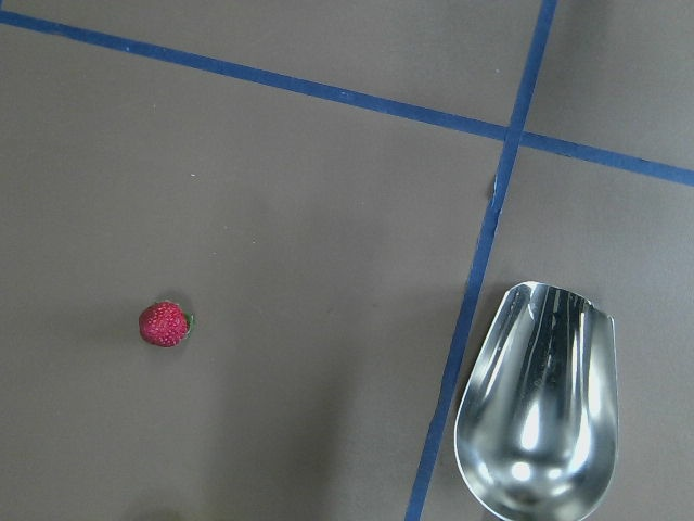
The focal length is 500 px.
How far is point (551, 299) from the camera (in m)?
0.336
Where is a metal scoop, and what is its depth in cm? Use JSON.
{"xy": [537, 411], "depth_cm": 32.5}
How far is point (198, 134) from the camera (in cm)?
36.6
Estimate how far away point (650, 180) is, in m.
0.341
